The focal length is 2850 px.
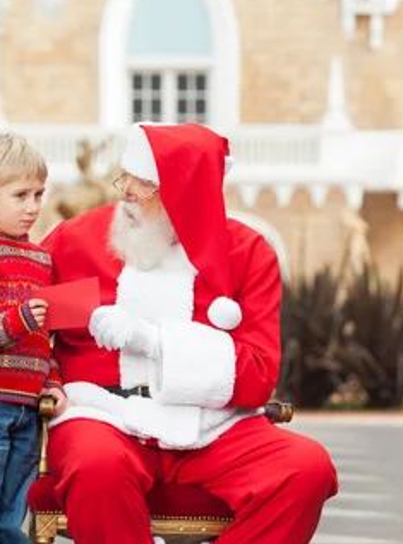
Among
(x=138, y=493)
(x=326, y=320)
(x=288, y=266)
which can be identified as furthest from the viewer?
(x=288, y=266)

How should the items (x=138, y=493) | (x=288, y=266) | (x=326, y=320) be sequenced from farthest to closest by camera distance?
(x=288, y=266) → (x=326, y=320) → (x=138, y=493)

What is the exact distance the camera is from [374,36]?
4574 centimetres

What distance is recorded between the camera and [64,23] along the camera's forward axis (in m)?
45.3

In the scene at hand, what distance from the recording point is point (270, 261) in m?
8.75

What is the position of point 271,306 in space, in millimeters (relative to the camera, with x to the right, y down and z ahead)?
(215, 105, 8748)

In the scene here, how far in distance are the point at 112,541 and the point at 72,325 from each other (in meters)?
0.66

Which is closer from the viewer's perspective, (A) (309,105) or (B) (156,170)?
(B) (156,170)

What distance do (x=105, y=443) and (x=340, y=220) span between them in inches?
1376

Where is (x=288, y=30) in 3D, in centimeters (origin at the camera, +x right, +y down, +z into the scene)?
(139, -384, 4528)

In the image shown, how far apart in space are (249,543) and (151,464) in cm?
38

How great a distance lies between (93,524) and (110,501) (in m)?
0.09

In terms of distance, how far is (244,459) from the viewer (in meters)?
8.48

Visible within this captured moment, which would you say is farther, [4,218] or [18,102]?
[18,102]

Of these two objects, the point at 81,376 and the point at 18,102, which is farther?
the point at 18,102

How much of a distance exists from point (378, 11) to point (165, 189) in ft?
123

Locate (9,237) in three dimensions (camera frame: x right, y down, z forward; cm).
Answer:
(-59, -10, 873)

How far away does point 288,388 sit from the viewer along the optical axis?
28.5 metres

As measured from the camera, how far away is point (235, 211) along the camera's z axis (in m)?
43.6

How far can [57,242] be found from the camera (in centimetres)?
885

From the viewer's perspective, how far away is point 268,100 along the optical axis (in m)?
45.2

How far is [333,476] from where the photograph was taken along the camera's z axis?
853 cm

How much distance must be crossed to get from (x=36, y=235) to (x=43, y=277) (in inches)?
1225
